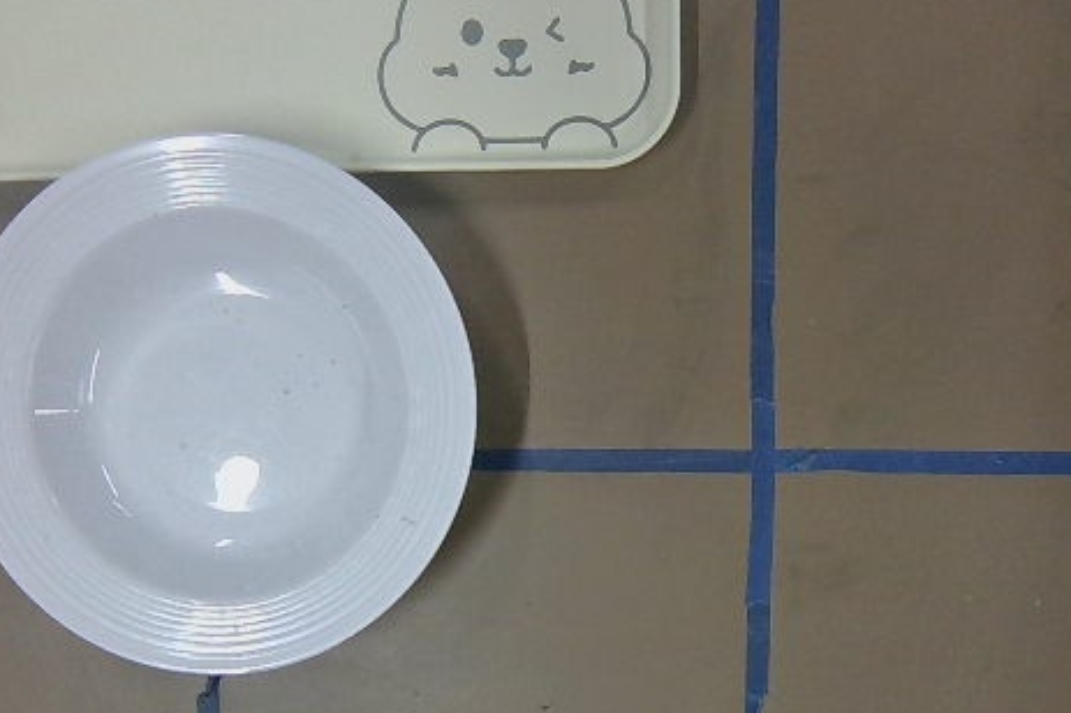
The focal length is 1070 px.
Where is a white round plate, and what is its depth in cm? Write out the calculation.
Pixel: (211, 385)
Opposite edges: (210, 135), (210, 672)
Size in pixels = 672 − 135 = 537 px
Physical size ≈ 22.2 cm
Distance from the camera = focal length × physical size / size in pixels = 1070 × 22.2 / 537 = 44.2 cm
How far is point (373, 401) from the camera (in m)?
0.46
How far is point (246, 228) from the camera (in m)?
0.44
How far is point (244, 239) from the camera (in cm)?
44.7
